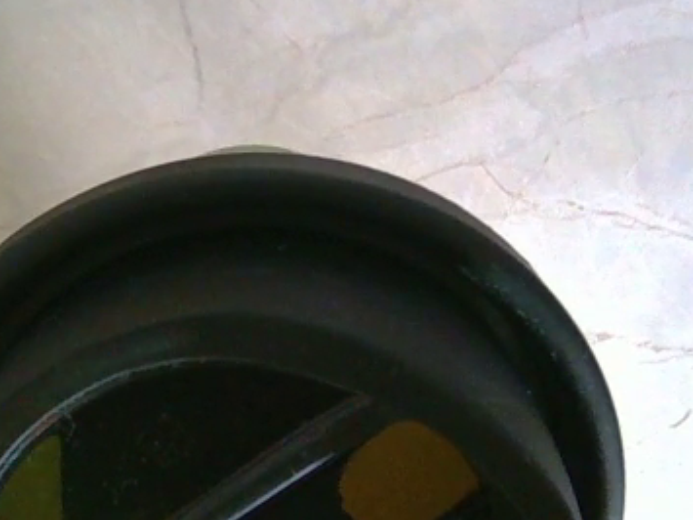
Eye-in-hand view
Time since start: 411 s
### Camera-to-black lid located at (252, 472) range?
80 millimetres

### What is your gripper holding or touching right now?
No gripper contact is visible.

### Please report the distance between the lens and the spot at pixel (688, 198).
303 millimetres

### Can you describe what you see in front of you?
A round black object with a raised rim fills the lower part of the view, with a bar across its recessed middle and yellowish patches showing inside. It is set against a pale, marble-like surface with thin reddish and grey veins.

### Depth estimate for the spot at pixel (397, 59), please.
285 millimetres

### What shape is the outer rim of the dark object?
Round.

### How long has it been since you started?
It has been 411 seconds since the start.

